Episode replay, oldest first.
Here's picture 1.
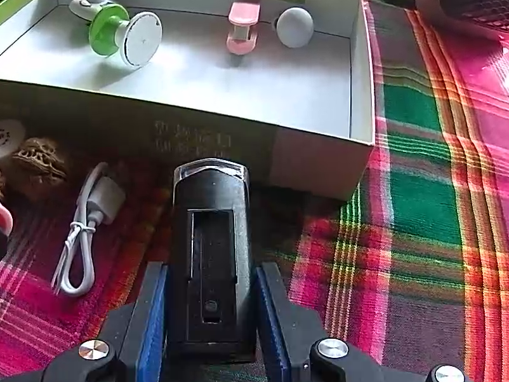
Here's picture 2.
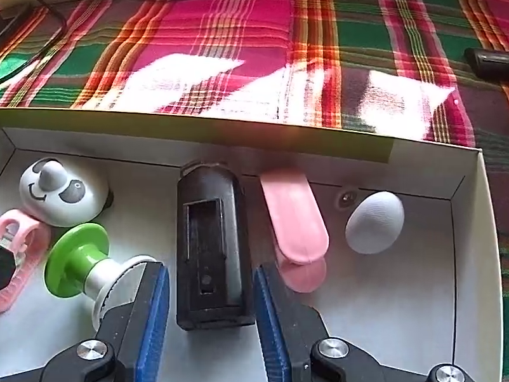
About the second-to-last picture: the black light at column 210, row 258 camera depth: 4.4 inches.
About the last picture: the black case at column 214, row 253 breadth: 1.0 inches.
